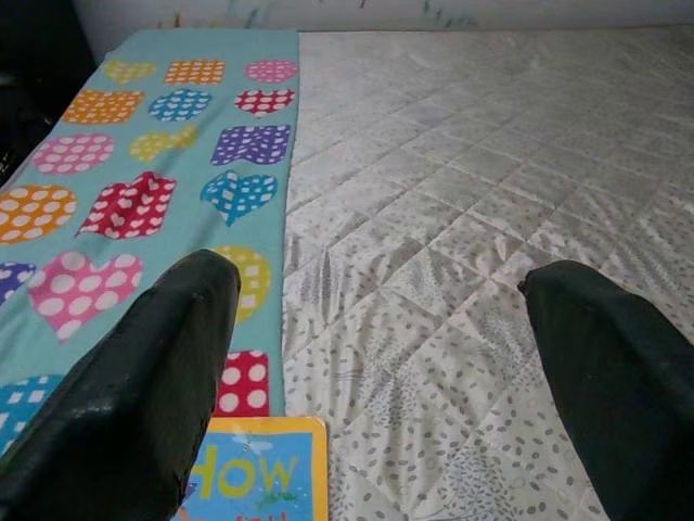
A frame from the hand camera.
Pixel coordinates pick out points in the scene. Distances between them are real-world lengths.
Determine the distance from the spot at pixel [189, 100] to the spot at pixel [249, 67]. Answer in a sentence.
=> Going straight from the spot at pixel [189, 100] to the spot at pixel [249, 67] covers 202mm.
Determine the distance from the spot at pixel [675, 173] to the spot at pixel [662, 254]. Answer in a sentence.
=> Going straight from the spot at pixel [675, 173] to the spot at pixel [662, 254] covers 242mm.
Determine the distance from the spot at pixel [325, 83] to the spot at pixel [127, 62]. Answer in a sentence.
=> Going straight from the spot at pixel [325, 83] to the spot at pixel [127, 62] covers 475mm.
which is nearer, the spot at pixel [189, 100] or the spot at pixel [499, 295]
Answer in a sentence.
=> Depth-wise, of the spot at pixel [189, 100] and the spot at pixel [499, 295], the nearer is the spot at pixel [499, 295].
